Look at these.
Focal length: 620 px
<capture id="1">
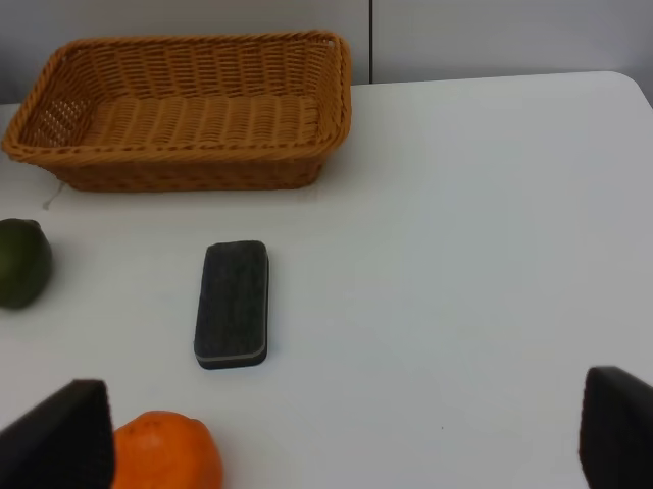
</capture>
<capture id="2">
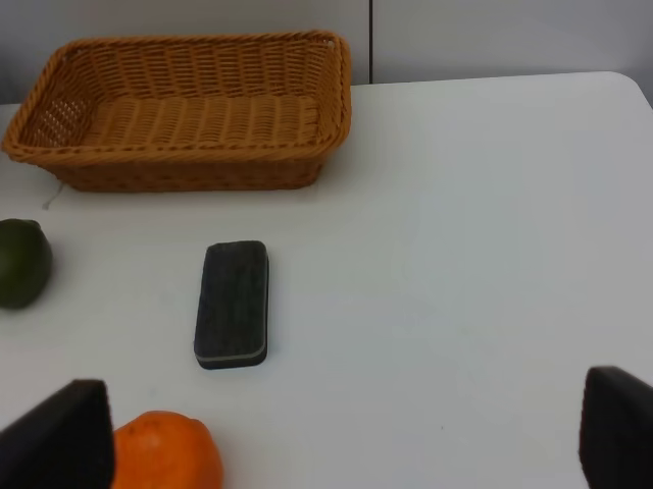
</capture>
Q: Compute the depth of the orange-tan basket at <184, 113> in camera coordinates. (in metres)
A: 0.643 meters
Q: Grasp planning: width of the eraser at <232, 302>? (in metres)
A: 0.050 meters
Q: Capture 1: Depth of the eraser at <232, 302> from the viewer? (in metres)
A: 0.450 meters
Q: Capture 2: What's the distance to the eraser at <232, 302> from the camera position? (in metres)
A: 0.451 meters
